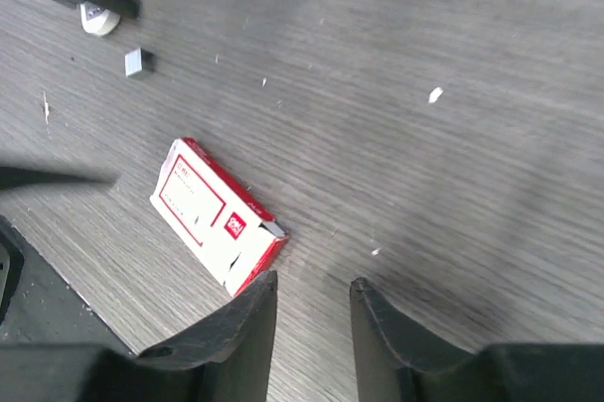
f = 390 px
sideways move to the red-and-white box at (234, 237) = 1.4 in left
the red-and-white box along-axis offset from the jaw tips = 1.2 in
